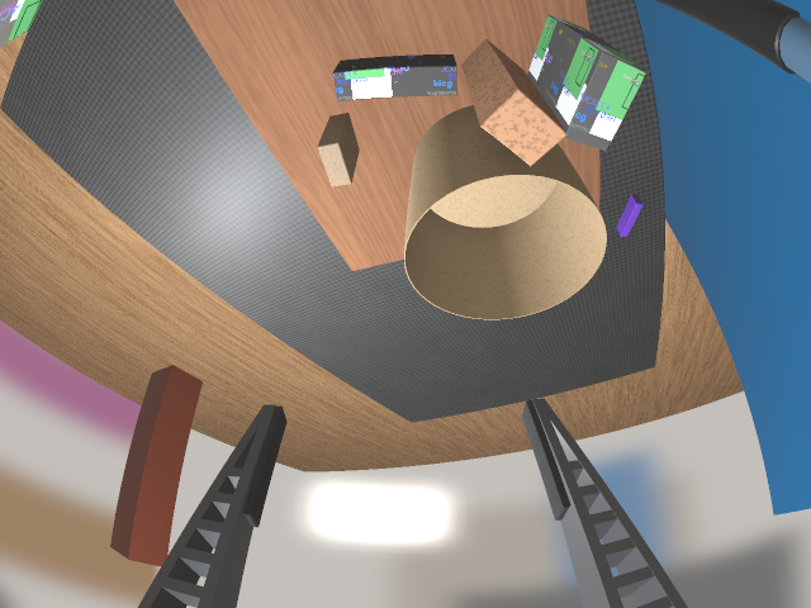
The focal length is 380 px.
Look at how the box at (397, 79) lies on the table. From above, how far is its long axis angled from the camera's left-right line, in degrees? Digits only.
3
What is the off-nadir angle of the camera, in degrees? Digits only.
54
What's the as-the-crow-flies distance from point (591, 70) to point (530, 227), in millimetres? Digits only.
278
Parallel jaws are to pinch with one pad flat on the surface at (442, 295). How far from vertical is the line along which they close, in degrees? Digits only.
89
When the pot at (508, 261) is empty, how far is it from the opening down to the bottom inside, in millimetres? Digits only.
151
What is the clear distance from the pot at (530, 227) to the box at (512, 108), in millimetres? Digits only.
5
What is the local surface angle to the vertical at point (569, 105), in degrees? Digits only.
0
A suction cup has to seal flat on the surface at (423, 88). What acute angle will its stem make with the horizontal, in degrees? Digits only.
90
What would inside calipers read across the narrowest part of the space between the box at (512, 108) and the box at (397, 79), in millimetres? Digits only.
8
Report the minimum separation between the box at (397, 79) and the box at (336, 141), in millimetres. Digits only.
32
